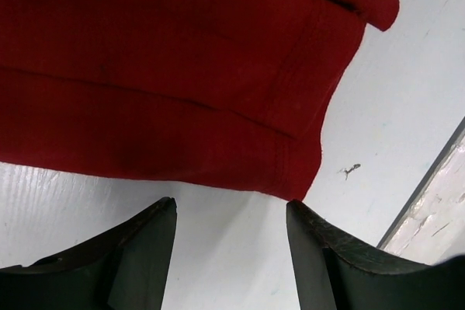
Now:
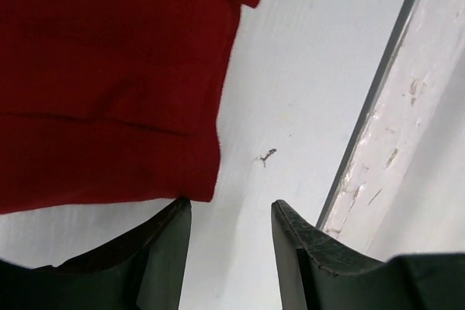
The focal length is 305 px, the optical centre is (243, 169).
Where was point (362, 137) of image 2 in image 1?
[443, 168]
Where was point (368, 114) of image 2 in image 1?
[453, 146]
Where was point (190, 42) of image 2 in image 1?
[324, 55]
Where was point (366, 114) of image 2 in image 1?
[452, 145]
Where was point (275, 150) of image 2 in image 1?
[359, 165]
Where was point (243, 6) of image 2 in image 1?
[368, 26]
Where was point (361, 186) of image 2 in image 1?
[429, 216]
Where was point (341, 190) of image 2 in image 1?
[410, 216]
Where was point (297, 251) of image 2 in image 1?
on the gripper
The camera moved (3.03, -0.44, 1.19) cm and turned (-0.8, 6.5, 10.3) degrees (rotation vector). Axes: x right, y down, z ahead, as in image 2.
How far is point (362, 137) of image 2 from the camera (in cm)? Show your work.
Match in image 1: (443, 168)
Lens distortion: small
Corrected for the turn = (443, 168) rotated by (0.8, -6.5, -10.3) degrees = (394, 133)
Disparity in x = 394 − 362 = 32 px
Pixels from centre = 394 − 243 = 151 px
Depth = (focal length × move right − pixels from centre × move ahead) ÷ disparity = (305 × 3.03 − 151 × 1.19) ÷ 32 = (924.15 − 179.69) ÷ 32 = 744.46 ÷ 32 = 23.3 cm
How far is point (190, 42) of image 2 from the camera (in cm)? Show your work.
Match in image 1: (324, 55)
Lens distortion: small
Corrected for the turn = (324, 55) rotated by (0.8, -6.5, -10.3) degrees = (267, 43)
Disparity in x = 267 − 190 = 77 px
Pixels from centre = 267 − 243 = 24 px
Depth = (focal length × move right − pixels from centre × move ahead) ÷ disparity = (305 × 3.03 − 24 × 1.19) ÷ 77 = (924.15 − 28.56) ÷ 77 = 895.59 ÷ 77 = 11.6 cm
